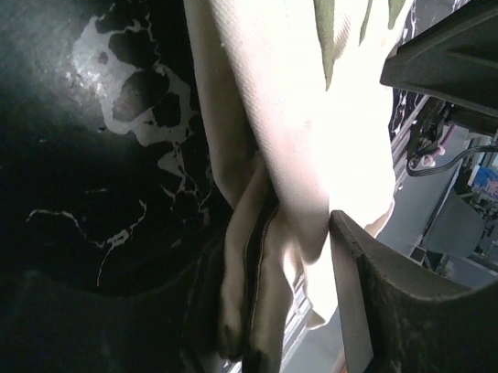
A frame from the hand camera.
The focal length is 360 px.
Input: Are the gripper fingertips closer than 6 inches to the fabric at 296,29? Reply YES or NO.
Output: YES.
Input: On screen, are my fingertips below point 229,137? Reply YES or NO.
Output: YES.
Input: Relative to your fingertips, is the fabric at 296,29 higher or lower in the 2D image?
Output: Higher.
